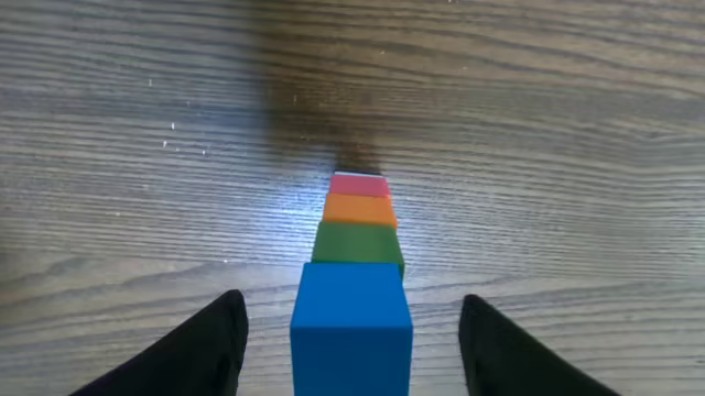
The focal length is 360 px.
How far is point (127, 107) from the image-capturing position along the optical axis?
0.598 ft

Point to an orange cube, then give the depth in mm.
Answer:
[360, 207], 132 mm

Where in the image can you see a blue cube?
(351, 337)

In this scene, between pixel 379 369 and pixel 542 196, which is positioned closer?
pixel 379 369

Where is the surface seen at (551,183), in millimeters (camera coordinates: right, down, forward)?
(112, -10, 200)

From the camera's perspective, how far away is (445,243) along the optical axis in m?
0.21

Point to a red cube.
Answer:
[360, 184]

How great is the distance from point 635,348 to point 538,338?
68 mm

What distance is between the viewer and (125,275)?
0.699 feet

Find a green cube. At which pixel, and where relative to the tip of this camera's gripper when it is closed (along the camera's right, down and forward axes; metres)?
(357, 242), offset (0.002, -0.018, 0.010)

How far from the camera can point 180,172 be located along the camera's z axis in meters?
0.19

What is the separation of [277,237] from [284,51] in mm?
100

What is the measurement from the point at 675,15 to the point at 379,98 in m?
0.15

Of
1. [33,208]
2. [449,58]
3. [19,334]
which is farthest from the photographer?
[19,334]

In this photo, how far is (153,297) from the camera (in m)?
0.22

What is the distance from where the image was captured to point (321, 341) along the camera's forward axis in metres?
0.07

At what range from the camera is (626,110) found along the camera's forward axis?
188 millimetres

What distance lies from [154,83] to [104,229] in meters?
0.09

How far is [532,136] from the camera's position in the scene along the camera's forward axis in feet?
0.63

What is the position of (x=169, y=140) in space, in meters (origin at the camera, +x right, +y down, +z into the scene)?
(-0.095, -0.032, 0.188)
